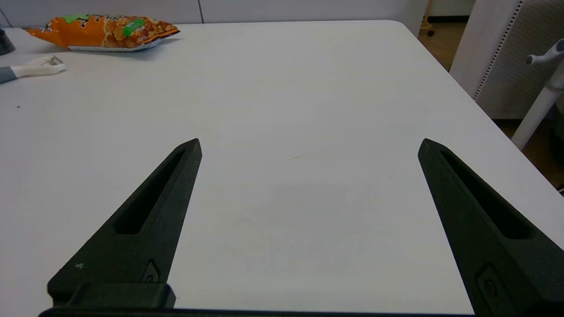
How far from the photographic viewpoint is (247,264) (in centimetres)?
23.2

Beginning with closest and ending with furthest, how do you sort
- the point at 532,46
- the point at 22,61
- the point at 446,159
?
the point at 446,159, the point at 22,61, the point at 532,46

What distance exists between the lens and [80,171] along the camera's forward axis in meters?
0.305

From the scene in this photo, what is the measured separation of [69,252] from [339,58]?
0.440 metres

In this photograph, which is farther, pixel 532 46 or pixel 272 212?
pixel 532 46

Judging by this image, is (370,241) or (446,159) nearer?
(446,159)

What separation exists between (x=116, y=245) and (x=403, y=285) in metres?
0.212

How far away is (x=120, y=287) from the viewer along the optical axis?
0.212 feet

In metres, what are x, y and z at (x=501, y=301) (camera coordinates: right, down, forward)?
(0.061, 0.039, 0.079)

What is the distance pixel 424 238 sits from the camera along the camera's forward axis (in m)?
0.246

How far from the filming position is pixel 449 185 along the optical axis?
10.4 cm

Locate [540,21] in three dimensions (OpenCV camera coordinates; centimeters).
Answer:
(94.3, -50.7, 103.9)

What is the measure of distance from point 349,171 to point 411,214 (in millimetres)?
72

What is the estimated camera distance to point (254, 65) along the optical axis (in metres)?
0.462

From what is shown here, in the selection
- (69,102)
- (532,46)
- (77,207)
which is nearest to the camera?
(77,207)

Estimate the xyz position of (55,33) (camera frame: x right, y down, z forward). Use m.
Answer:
(-0.366, -0.205, 0.457)

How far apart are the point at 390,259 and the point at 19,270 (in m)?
0.303

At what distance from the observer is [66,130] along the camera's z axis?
352 mm

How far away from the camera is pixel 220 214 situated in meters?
0.266

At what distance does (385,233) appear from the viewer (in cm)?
25.0

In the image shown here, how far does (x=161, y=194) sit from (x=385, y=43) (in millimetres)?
527

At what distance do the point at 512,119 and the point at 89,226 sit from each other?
1.757m
